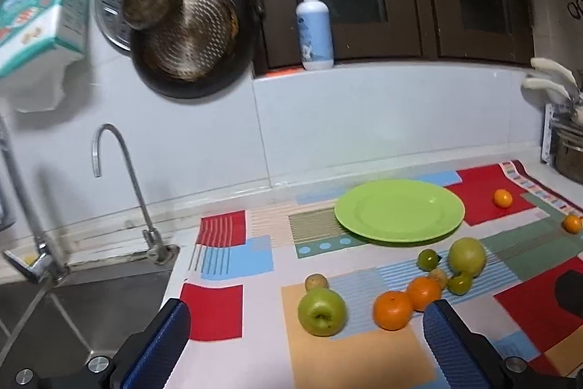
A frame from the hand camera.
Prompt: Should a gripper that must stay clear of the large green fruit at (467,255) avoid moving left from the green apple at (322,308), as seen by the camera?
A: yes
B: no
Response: B: no

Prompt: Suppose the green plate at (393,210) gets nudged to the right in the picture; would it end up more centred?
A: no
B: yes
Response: A: no

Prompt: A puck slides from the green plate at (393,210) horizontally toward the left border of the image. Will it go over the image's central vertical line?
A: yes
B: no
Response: A: yes

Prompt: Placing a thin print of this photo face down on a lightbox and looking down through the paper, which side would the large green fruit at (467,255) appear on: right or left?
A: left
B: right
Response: A: left

